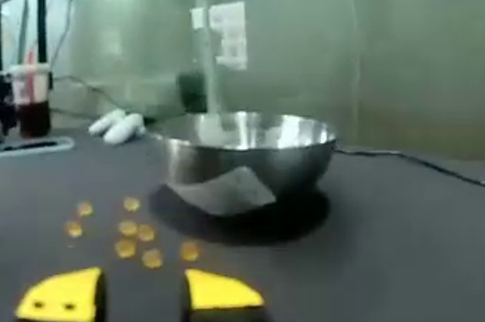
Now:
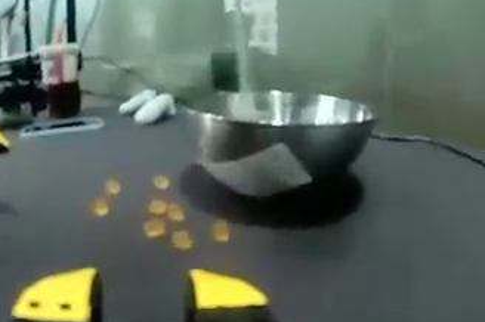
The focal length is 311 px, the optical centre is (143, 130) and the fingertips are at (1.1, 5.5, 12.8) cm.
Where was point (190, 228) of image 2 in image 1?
[160, 248]
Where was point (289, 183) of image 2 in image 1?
[253, 204]
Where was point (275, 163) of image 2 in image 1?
[240, 185]
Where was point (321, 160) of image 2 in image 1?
[284, 181]
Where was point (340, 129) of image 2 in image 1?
[303, 151]
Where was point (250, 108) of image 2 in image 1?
[217, 130]
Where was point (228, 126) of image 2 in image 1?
[194, 151]
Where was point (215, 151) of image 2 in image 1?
[182, 174]
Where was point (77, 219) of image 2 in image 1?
[51, 240]
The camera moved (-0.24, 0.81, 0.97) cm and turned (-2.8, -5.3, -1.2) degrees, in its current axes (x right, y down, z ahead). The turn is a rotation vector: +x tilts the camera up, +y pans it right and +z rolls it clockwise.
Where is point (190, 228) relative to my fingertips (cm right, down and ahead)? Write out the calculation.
Same point in image 1: (160, 248)
Lens distortion: small
With the camera's turn undone = (160, 248) rotated by (2.8, 5.3, 1.2) degrees = (186, 232)
Shift in x = 186 - 190 = -4 px, too small to triangulate
Depth ≈ 24.5 cm
Right of the camera ≈ 3.9 cm
Down from the camera ≈ 8.1 cm
Offset = (right, down, depth) - fingertips = (3.9, 8.1, 24.5) - (1.1, 5.5, 12.8) = (2.8, 2.6, 11.7) cm
Between the fingers? no
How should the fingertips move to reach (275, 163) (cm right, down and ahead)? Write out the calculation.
Same point in image 1: (240, 185)
Lens distortion: small
With the camera's turn undone = (240, 185) rotated by (2.8, 5.3, 1.2) degrees = (271, 173)
Shift in y = 173 - 163 = 10 px
Pixels from centre = 173 - 130 = 43 px
Depth = (focal length × move down - pixels from centre × move ahead) / shift = (311 × 0.81 - 43 × 0.97) / 10 = (251.91 - 41.71) / 10 = 210.2 / 10 = 21.0 cm
Right of the camera ≈ 9.6 cm
Down from the camera ≈ 2.4 cm
Offset = (right, down, depth) - fingertips = (9.6, 2.4, 21.0) - (1.1, 5.5, 12.8) = (8.5, -3.1, 8.2) cm
Between the fingers? no
